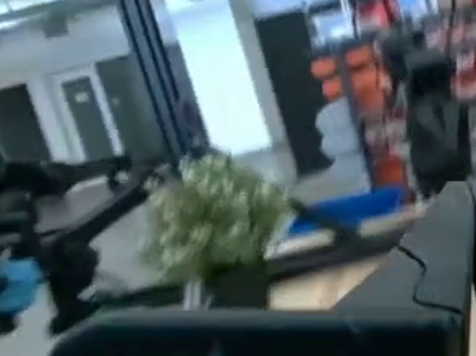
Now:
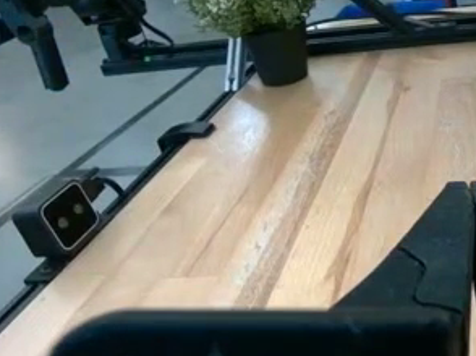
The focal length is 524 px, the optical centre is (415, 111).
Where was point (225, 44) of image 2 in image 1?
[183, 287]
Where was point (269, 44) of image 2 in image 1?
[228, 283]
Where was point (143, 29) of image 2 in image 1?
[95, 281]
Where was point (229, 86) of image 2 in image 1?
hidden
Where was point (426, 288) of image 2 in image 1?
on the gripper
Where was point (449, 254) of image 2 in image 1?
on the gripper
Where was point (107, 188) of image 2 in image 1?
out of view
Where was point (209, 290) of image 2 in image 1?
out of view
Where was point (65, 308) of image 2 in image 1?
out of view
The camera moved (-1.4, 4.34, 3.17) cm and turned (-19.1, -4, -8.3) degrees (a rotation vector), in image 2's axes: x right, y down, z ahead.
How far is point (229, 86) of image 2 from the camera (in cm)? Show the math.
Match in image 1: hidden, so can't triangulate
Depth by eye: about 71.6 cm
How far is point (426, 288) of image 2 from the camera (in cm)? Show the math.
Match in image 1: it moves with the camera, so can't triangulate
Depth by eye: about 6.2 cm
